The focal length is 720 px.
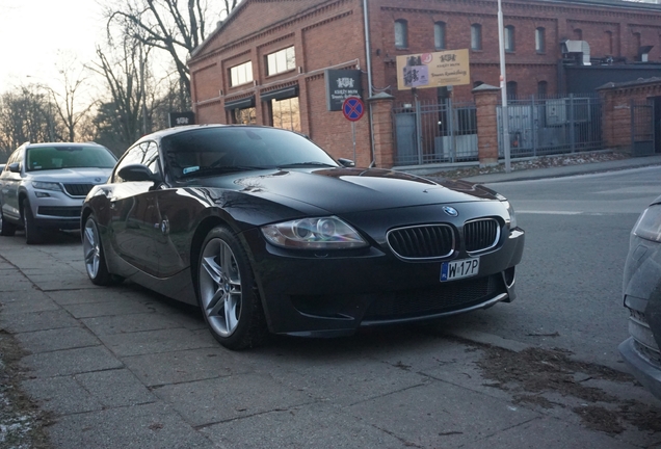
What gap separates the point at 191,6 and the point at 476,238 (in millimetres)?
46211

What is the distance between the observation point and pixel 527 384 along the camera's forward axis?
12.3 feet

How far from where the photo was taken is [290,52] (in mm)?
37281

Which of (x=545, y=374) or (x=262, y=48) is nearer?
(x=545, y=374)

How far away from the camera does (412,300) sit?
14.0 ft

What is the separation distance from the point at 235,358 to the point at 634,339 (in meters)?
2.33

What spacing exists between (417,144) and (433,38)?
722 cm

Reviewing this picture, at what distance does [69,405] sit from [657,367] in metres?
2.64

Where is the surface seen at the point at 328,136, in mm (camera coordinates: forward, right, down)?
(34781, -75, -4219)

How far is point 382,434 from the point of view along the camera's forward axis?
3.12m

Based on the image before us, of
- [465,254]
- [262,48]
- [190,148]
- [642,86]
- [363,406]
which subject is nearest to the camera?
[363,406]

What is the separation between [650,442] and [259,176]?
3.10m

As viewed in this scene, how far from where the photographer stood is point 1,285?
691 centimetres

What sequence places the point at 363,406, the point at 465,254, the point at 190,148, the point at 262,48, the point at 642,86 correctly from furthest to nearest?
1. the point at 262,48
2. the point at 642,86
3. the point at 190,148
4. the point at 465,254
5. the point at 363,406

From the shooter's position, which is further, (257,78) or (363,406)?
(257,78)

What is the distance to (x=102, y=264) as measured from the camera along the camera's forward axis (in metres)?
6.89

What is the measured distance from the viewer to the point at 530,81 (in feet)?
124

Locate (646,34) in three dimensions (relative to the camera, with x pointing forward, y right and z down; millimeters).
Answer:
(43656, 19083, -11437)

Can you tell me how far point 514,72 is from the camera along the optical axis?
37.1m

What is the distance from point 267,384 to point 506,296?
1.83m

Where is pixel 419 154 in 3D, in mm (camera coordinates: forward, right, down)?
(29141, 3577, -2824)

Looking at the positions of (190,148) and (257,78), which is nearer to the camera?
(190,148)

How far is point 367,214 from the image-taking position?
423cm
